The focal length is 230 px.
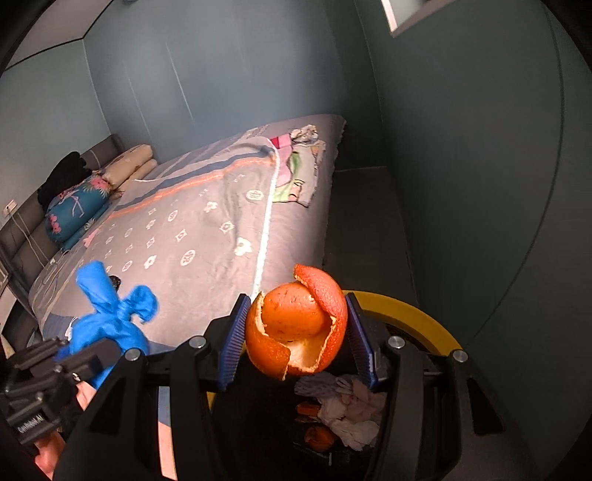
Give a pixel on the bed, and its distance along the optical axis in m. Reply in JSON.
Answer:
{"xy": [207, 222], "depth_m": 0.564}

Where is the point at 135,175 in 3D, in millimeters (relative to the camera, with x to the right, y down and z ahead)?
(-1459, -586, 1599)

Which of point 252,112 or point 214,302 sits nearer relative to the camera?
point 214,302

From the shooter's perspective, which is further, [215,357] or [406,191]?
[406,191]

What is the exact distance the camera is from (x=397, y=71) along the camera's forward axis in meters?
0.583

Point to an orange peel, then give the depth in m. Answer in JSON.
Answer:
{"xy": [300, 326], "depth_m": 0.096}

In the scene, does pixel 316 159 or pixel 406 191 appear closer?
pixel 316 159

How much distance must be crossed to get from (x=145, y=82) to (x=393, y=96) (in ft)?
6.790

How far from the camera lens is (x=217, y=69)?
126.2 centimetres

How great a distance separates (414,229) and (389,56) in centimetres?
70.2

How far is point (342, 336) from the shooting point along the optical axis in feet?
0.306

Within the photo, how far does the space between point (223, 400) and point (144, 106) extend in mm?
2397

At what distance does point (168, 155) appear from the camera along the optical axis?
1.857 m

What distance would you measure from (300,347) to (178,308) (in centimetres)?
35.6

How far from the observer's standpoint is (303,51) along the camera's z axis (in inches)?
43.75

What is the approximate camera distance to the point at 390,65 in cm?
65.5

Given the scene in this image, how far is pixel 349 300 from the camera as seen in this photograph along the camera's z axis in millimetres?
105

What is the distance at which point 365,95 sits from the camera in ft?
4.086

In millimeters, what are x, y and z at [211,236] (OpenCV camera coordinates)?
(-205, -8, 512)
